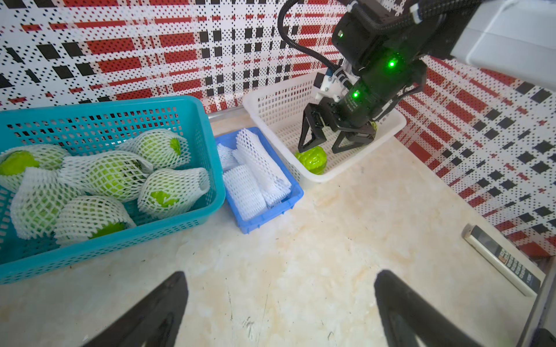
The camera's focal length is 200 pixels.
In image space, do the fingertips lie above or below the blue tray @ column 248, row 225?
In the shot, the fingertips are below the blue tray @ column 248, row 225.
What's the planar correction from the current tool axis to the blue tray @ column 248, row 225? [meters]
To line the gripper up with the blue tray @ column 248, row 225 in its own frame, it should move 0.055 m to the left and 0.135 m down.
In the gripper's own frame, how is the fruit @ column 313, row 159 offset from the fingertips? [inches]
In the end effector's own frame, reaching the fruit @ column 313, row 159 takes a move of 2.7 in to the right, 3.0 in down and 12.4 in forward.
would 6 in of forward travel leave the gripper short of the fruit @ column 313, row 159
Yep.
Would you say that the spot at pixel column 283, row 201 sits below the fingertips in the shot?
Nope.
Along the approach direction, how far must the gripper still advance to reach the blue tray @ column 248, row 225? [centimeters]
The axial distance from the jaws to the blue tray @ column 248, row 225 is 18.9 cm.
